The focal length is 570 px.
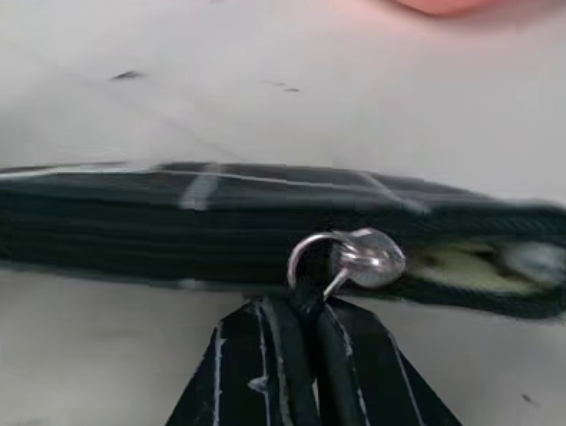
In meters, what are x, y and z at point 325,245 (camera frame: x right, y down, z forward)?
(0.007, 0.005, 0.089)

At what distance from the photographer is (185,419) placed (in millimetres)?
64

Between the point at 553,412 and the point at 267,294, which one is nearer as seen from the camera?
the point at 267,294

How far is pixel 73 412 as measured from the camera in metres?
0.159

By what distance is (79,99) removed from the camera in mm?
266

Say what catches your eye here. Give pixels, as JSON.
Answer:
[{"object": "small silver ring", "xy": [334, 261]}]

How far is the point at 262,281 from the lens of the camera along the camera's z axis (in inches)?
3.64

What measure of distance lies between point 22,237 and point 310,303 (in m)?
0.050

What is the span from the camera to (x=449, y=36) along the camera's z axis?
295 millimetres

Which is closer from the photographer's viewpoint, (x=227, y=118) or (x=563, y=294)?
(x=563, y=294)

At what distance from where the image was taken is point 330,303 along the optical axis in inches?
3.38

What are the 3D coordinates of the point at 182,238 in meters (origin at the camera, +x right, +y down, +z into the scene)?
(-0.016, 0.004, 0.089)

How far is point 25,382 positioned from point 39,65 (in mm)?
181

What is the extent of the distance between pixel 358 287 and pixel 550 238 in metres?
0.031

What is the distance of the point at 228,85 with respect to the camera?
0.272m

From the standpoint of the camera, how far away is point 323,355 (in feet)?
0.247

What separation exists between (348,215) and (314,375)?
26 mm

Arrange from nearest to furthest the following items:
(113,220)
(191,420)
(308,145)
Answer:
(191,420)
(113,220)
(308,145)
